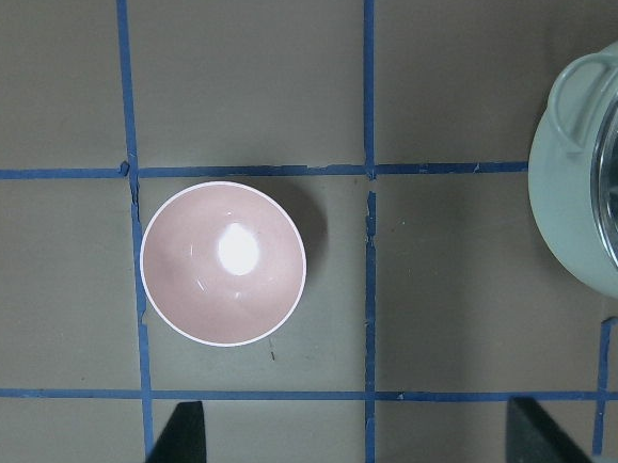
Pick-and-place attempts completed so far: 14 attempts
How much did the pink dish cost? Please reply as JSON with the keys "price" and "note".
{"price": null, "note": "The photo doesn't show what it cost, so I can't tell."}

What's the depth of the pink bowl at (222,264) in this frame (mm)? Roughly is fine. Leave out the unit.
501

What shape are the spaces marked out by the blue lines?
Roughly rectangular.

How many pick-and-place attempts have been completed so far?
So far, 14 attempts have been completed.

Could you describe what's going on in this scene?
A grey-brown surface is divided into a grid by blue lines, with a round pink bowl sitting in one of the cells. At the right edge there is part of a pale green rounded container with a handle and a shiny rim. Two dark shapes, probably the gripper's fingers, poke in at the bottom.

